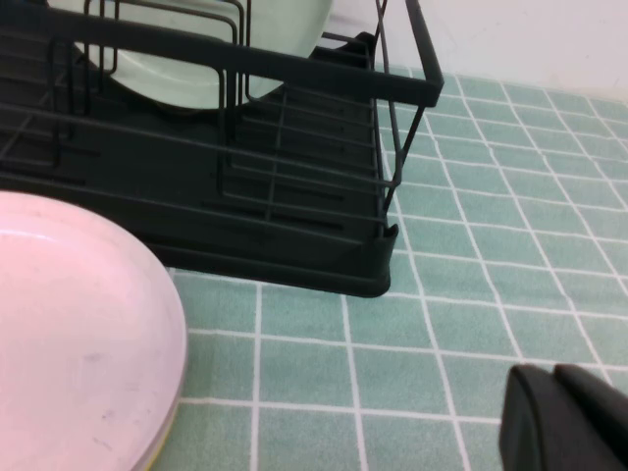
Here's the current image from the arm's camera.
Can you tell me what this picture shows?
A black dish rack holding a pale plate stands on a green tiled surface with white grout, with a pale pink plate in front of it and part of a dark gripper at the lower right.
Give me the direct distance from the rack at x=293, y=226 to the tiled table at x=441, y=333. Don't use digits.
one hundred sixteen millimetres
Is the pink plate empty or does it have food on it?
It's empty.
